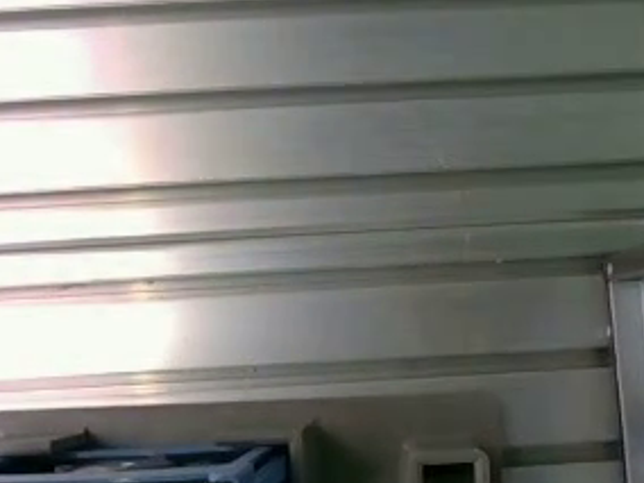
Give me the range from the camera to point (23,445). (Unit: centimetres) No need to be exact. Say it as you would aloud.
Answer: thirty-six centimetres
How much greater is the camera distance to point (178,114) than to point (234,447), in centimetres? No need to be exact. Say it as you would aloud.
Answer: five centimetres
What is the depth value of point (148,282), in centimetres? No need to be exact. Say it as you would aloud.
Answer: thirty-nine centimetres
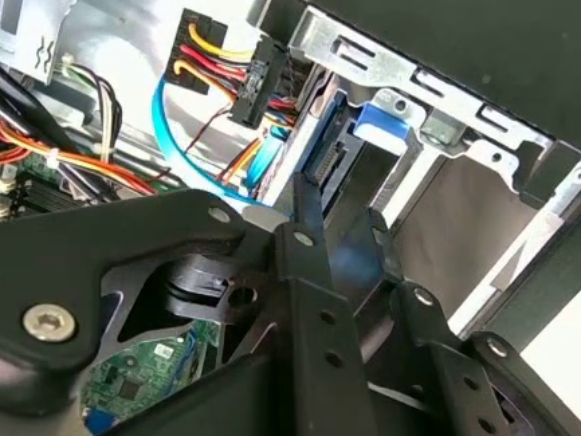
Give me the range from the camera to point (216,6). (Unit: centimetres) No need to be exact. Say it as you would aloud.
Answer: fifteen centimetres
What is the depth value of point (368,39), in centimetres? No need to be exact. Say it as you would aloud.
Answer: fifteen centimetres
